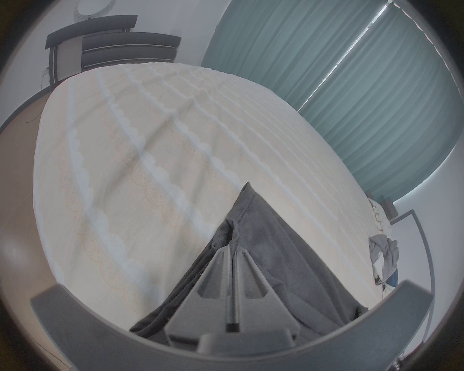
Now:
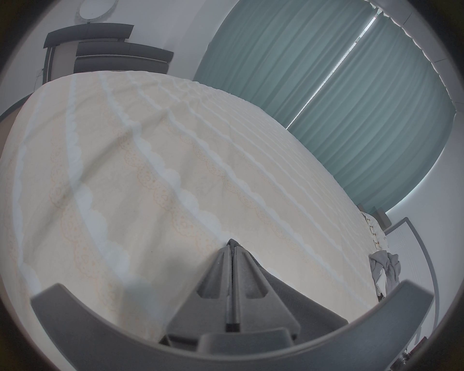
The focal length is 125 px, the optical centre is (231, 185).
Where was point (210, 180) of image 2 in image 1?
[231, 151]
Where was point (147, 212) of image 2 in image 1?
[192, 168]
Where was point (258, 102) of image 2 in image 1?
[269, 84]
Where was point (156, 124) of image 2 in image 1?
[186, 111]
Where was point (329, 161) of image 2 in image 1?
[340, 146]
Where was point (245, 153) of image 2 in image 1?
[256, 133]
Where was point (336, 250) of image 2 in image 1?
[332, 219]
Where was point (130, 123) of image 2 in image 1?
[168, 109]
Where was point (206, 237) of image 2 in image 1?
[231, 186]
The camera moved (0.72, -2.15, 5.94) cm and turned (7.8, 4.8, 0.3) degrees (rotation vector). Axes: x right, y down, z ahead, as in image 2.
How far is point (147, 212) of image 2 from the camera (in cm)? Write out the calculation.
Match in image 1: (192, 168)
Lens distortion: too large to triangulate
Depth by eye ≈ 8.7 cm
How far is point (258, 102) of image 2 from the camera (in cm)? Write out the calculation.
Match in image 1: (269, 84)
Lens distortion: too large to triangulate
Depth by eye ≈ 132.8 cm
